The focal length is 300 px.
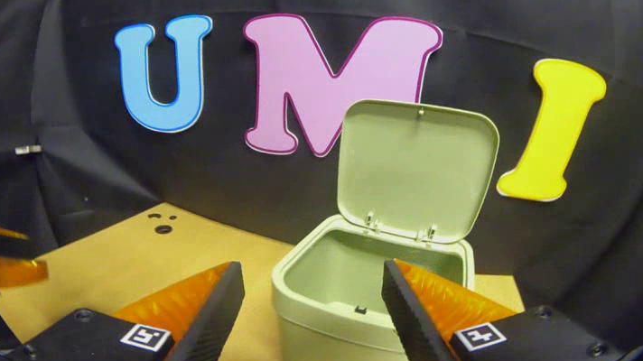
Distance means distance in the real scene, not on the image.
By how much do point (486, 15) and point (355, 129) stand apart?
30.7cm

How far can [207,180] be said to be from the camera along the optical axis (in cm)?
69.3

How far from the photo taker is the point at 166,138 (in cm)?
64.8

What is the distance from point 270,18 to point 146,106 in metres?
0.39

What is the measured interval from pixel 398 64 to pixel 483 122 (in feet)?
0.67

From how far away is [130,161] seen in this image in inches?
29.39

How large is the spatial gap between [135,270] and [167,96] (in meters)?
0.47

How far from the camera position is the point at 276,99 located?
1.668ft

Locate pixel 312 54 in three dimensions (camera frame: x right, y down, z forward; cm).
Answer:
(-1.3, -24.0, 44.6)

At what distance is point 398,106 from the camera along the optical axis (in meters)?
0.31

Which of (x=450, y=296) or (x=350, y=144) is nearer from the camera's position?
(x=450, y=296)

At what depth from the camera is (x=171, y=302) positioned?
10.0cm

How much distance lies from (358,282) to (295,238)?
0.28 m

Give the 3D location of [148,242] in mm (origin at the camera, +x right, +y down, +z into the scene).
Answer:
(-464, 207, 672)

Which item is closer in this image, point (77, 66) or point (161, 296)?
point (161, 296)

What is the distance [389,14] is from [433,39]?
83 millimetres

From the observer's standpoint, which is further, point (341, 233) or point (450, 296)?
point (341, 233)

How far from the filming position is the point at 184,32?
47.1cm

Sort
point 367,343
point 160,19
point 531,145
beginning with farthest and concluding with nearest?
1. point 160,19
2. point 531,145
3. point 367,343

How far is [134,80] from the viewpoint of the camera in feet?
1.83

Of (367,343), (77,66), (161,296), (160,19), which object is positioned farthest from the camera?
(77,66)

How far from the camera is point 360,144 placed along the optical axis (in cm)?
35.6

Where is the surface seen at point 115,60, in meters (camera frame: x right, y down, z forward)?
(-0.536, -0.330, 0.544)
